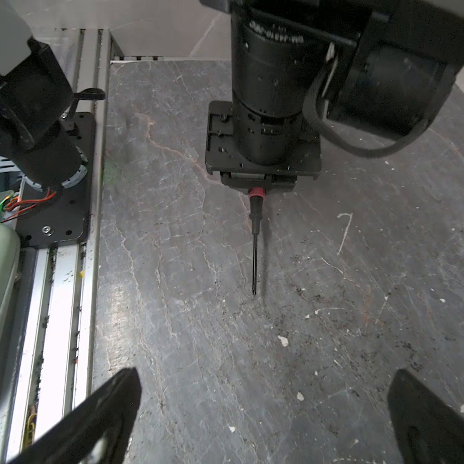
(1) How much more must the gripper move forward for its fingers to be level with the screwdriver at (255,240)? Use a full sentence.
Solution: The approach depth from the fingertips to the screwdriver at (255,240) is about 0.208 m.
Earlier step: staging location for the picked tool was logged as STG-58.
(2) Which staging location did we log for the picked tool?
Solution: The logged staging location is STG-58.
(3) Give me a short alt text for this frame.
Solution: Screwdriver by a black robot base
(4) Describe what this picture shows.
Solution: A screwdriver lies on a scuffed grey surface next to the black base of a robot arm, with metal rails and more black hardware on the left.
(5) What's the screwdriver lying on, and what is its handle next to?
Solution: It's on the scuffed grey surface, with its handle next to the black mounting plate.
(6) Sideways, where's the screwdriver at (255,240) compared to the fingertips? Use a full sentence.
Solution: Measured sideways from the fingers, the position of the screwdriver at (255,240) is 0.010 m to the left.
